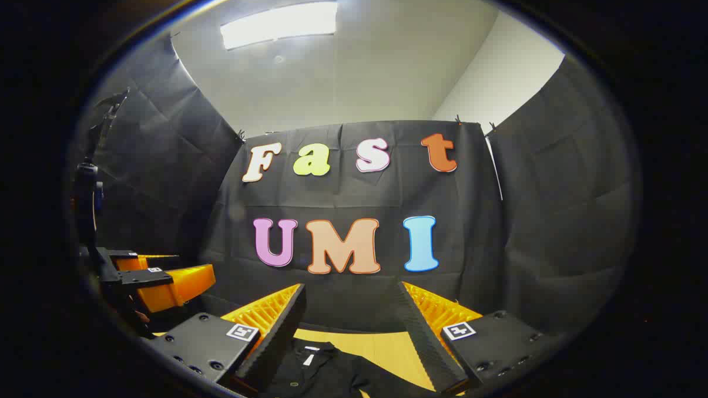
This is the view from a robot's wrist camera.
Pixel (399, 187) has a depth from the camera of 96 cm.
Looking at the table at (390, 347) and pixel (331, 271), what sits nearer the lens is the table at (390, 347).
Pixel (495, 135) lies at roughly 97 cm from the camera.
